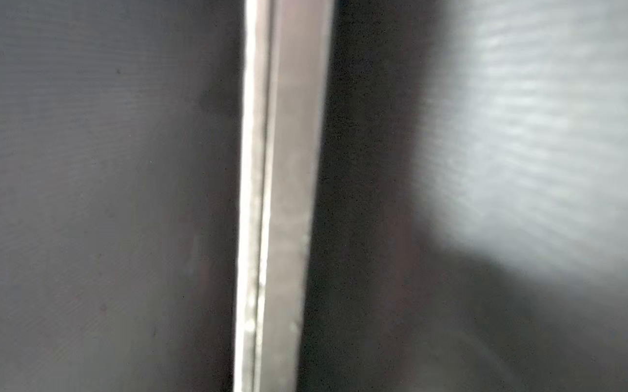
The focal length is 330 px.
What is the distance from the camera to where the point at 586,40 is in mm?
49

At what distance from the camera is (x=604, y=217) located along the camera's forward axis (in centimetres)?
4.9

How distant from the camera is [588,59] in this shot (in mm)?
48

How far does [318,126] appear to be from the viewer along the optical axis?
0.171ft

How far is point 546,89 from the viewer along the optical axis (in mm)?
51

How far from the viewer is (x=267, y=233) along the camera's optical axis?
0.053 meters

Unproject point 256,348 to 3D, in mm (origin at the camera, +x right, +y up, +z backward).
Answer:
(-10, -26, -57)

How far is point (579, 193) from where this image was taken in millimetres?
50

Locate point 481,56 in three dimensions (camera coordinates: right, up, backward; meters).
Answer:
(0.024, 0.019, -0.055)

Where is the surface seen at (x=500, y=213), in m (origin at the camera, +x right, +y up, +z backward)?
(0.029, -0.003, -0.059)

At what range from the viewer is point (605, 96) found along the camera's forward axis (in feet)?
0.153

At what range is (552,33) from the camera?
50 millimetres
